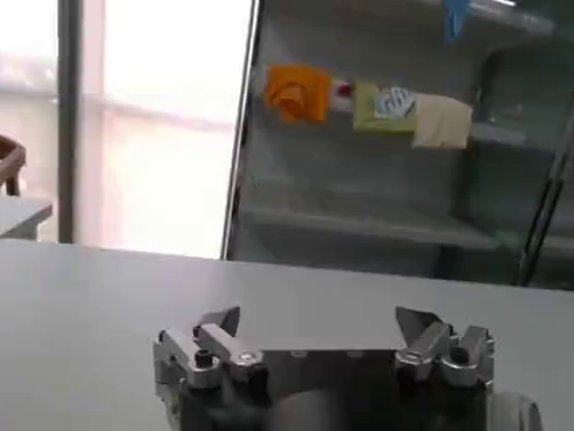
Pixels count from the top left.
the cloth at column 299, row 84 width (real) ... 18.0 centimeters
